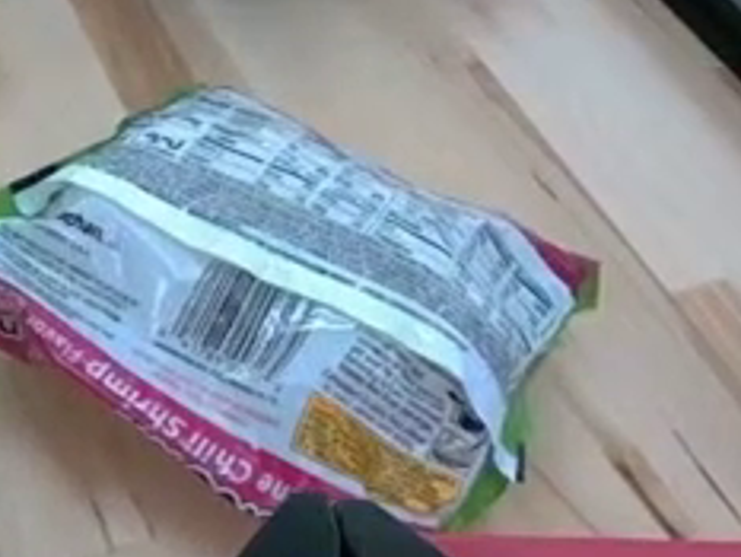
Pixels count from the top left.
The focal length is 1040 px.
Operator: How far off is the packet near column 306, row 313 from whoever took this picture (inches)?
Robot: Its depth is about 9.3 inches.
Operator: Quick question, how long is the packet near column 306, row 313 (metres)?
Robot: Roughly 0.139 metres.
